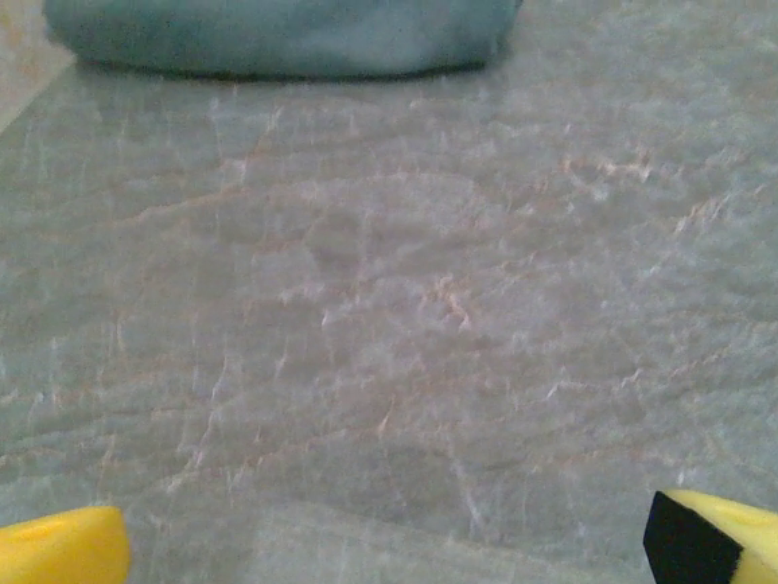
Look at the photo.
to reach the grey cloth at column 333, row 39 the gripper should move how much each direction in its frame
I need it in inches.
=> Left by 1.1 inches, then up by 3.4 inches, then forward by 8.9 inches.
